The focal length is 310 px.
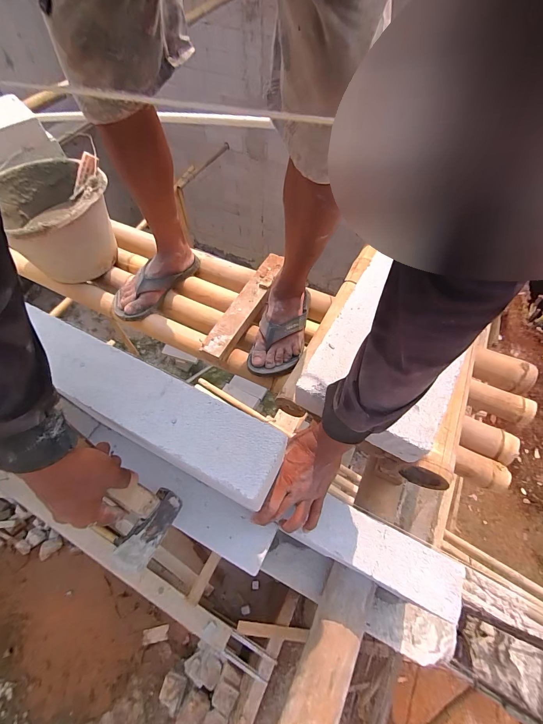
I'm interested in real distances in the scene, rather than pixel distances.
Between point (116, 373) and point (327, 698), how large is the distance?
1.835ft

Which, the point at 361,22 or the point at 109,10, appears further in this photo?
the point at 109,10

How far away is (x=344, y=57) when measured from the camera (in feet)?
0.900

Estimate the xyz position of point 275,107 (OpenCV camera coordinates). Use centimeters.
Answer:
(0.5, -32.5, 39.7)

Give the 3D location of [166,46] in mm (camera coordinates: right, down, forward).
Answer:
(-143, -432, 426)

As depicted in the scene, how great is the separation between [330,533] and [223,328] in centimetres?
43.3

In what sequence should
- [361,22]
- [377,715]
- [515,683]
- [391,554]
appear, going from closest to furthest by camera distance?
[361,22]
[391,554]
[515,683]
[377,715]

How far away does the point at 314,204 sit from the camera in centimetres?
44.9

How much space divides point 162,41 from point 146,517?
63.8 centimetres

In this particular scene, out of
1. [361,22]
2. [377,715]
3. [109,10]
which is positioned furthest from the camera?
[377,715]

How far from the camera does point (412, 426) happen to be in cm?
41.7

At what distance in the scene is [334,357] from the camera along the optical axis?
476 millimetres

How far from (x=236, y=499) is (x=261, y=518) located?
76 millimetres

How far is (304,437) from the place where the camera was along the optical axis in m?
0.430

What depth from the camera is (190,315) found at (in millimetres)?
761

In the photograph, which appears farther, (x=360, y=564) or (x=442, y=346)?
(x=360, y=564)

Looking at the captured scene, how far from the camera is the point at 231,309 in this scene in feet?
2.278

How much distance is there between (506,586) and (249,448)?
91.86 inches

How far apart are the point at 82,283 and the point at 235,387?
1.507 ft

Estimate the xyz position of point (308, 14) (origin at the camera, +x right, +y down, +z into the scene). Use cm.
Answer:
(3.2, -30.1, 27.0)

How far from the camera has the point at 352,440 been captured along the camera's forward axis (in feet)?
1.268

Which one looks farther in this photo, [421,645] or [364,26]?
[421,645]

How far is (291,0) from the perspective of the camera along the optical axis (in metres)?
0.279
